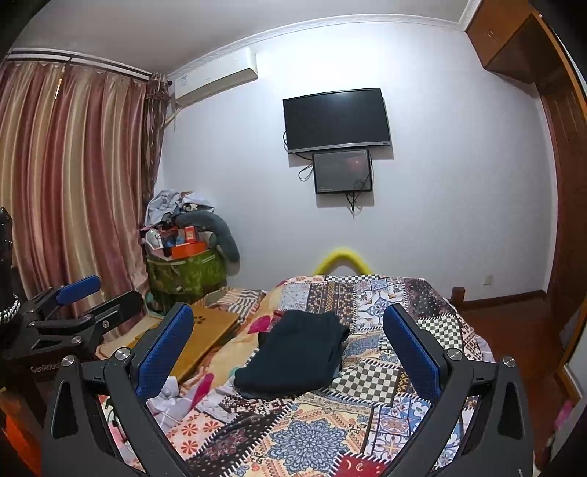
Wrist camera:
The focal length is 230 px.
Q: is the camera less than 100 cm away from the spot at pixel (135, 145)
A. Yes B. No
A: B.
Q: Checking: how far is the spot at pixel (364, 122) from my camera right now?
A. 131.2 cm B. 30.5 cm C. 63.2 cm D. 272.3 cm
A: A.
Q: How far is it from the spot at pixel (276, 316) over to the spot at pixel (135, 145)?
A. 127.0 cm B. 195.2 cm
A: B.
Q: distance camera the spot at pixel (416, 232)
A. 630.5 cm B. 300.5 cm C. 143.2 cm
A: C.
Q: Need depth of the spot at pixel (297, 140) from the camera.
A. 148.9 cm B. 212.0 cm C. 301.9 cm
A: A.
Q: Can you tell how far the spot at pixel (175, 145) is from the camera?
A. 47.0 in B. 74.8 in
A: B.
